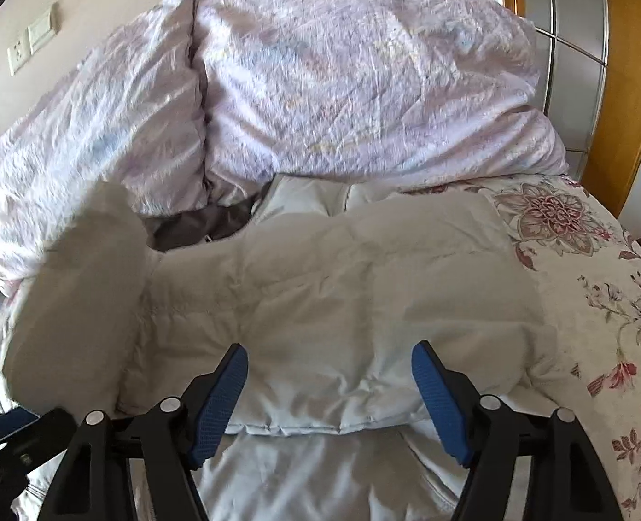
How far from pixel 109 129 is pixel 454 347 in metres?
0.444

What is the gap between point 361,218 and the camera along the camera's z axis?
0.694 ft

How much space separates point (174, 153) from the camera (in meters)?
0.314

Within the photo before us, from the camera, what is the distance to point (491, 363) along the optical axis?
0.375 feet

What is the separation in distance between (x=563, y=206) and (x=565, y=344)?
9.68 inches

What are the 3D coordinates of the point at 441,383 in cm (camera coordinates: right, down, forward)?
(4.0, 4.0, 8.1)

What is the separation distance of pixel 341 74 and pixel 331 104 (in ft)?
0.130

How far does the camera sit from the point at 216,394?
8.0cm

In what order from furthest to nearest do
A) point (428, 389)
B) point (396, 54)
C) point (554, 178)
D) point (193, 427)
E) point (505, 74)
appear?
point (554, 178) > point (505, 74) > point (396, 54) > point (428, 389) > point (193, 427)

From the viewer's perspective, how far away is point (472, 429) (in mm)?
61

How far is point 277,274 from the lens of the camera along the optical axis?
0.185 metres

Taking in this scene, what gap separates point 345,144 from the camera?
0.326m

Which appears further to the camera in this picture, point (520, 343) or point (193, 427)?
point (520, 343)

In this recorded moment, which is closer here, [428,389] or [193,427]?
[193,427]

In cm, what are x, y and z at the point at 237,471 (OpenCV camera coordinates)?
(-4.4, 10.7, 11.2)

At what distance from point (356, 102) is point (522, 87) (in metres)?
0.297

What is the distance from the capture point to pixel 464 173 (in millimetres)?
327

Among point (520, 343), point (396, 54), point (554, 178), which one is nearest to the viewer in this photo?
point (520, 343)

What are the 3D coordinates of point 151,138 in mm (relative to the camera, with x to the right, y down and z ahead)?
(-215, -157, 292)

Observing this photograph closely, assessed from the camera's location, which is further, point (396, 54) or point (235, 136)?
point (235, 136)

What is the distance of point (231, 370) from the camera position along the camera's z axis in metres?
0.095

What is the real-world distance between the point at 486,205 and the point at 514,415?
0.612 feet

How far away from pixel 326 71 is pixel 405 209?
203 millimetres
